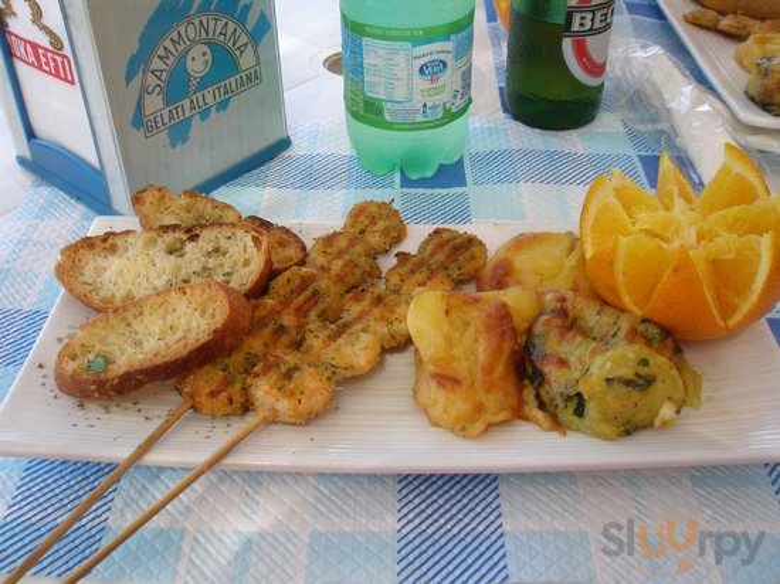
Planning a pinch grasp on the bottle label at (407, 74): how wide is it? approx. 6.2 centimeters
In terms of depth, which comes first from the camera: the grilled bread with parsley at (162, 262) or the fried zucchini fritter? the fried zucchini fritter
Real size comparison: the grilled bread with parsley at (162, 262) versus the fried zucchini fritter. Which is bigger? the grilled bread with parsley
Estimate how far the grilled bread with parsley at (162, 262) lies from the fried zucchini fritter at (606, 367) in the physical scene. approx. 19.6 centimeters
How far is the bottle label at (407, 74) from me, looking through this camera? approx. 56.8 centimeters
